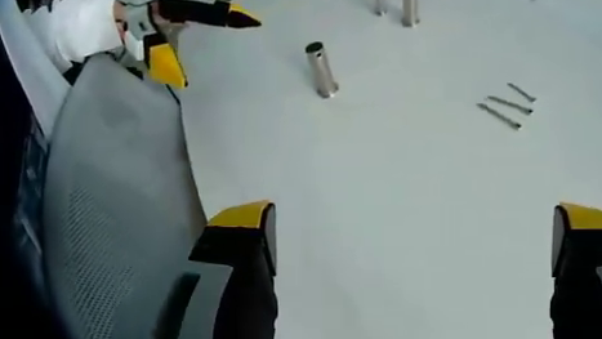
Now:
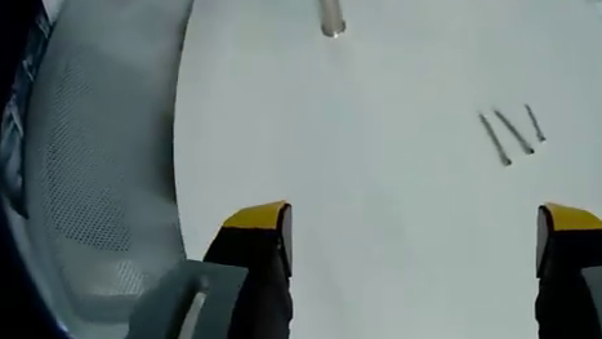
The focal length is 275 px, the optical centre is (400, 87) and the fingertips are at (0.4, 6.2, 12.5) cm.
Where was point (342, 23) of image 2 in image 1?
[334, 85]
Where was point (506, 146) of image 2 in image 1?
[508, 115]
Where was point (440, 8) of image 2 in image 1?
[405, 44]
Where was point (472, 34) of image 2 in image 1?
[440, 52]
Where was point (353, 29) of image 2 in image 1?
[344, 84]
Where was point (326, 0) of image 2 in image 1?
[318, 62]
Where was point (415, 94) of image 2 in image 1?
[420, 110]
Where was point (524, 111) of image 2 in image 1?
[510, 88]
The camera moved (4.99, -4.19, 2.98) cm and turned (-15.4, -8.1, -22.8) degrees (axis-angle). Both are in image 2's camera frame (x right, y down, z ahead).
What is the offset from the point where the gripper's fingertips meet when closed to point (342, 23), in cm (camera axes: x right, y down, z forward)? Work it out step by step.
In image 1: (334, 85)
Lens distortion: small
With the camera's turn undone = (334, 85) rotated by (15.4, 8.1, 22.8) degrees = (392, -7)
Parallax in x = 392 - 342 = 50 px
Pixels from centre = 392 - 400 = -8 px
Depth = (focal length * move right - pixels from centre * move ahead) / parallax = (275 * 4.99 - (-8) * 2.98) / 50 = (1372.25 - (-23.84)) / 50 = 1396.09 / 50 = 27.9 cm
Right of the camera ~ -6.2 cm
Down from the camera ~ -6.7 cm
From the fingertips = (right, down, depth) - fingertips = (-6.2, -6.7, 27.9) - (0.4, 6.2, 12.5) = (-6.6, -12.9, 15.4) cm
If I closed now, would that point be between the fingertips? no
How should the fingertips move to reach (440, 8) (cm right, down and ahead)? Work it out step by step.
In image 1: (405, 44)
Lens distortion: small
With the camera's turn undone = (405, 44) rotated by (15.4, 8.1, 22.8) degrees = (479, -22)
Parallax in x = 479 - 440 = 39 px
Pixels from centre = 479 - 400 = 79 px
Depth = (focal length * move right - pixels from centre * move ahead) / parallax = (275 * 4.99 - 79 * 2.98) / 39 = (1372.25 - 235.42) / 39 = 1136.83 / 39 = 29.1 cm
Right of the camera ~ 4.3 cm
Down from the camera ~ -8.7 cm
From the fingertips = (right, down, depth) - fingertips = (4.3, -8.7, 29.1) - (0.4, 6.2, 12.5) = (3.9, -14.9, 16.6) cm
If I closed now, would that point be between the fingertips? no
